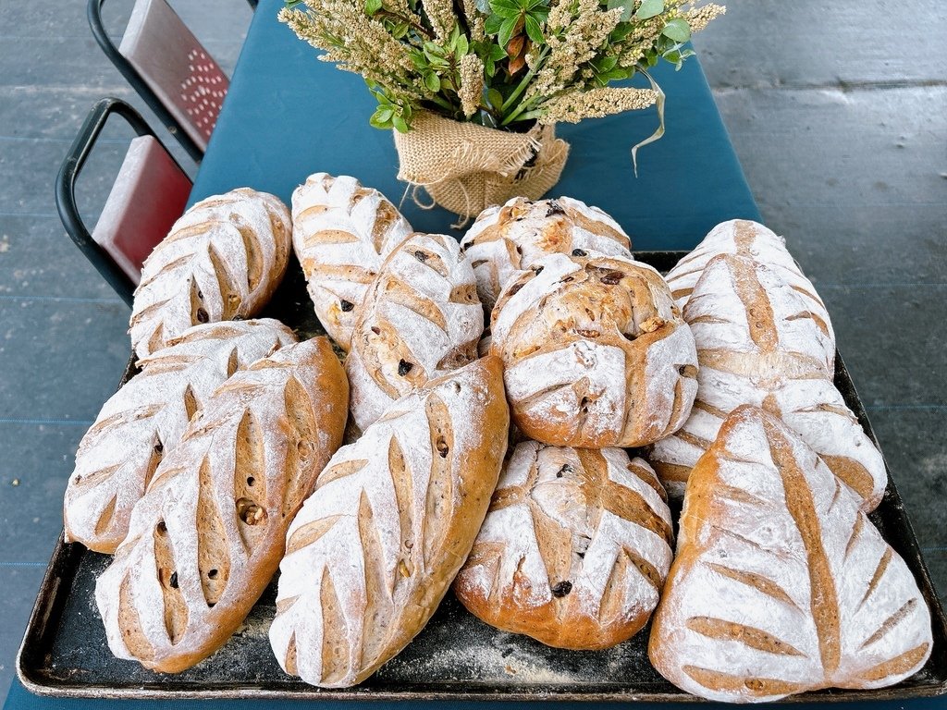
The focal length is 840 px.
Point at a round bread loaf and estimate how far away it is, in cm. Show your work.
Pixel: (571, 547)
Edges: (496, 625), (648, 466)
Size in pixels = √((648 - 496)² + (625 - 466)²) = 220 px
Physical size ≈ 16.3 cm
Depth = focal length × physical size / size in pixels = 840 × 16.3 / 220 = 62.2 cm
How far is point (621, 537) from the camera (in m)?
0.613
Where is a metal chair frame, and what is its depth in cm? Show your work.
Pixel: (69, 189)
Edges: (97, 102), (109, 285)
Size in pixels = √((109 - 97)² + (285 - 102)²) = 183 px
Physical size ≈ 18.8 cm
Depth = focal length × physical size / size in pixels = 840 × 18.8 / 183 = 86.3 cm
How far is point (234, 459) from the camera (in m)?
0.625
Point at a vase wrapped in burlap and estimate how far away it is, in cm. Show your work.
Pixel: (478, 163)
Edges: (399, 157), (561, 166)
Size in pixels = √((561 - 399)² + (166 - 157)²) = 162 px
Physical size ≈ 15.8 cm
Depth = focal length × physical size / size in pixels = 840 × 15.8 / 162 = 81.9 cm
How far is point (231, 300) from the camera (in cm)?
77.8
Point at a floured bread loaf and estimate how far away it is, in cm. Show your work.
Pixel: (224, 508)
Edges: (129, 659), (325, 338)
Size in pixels = √((325 - 129)² + (659 - 338)²) = 376 px
Physical size ≈ 28.0 cm
Depth = focal length × physical size / size in pixels = 840 × 28.0 / 376 = 62.6 cm
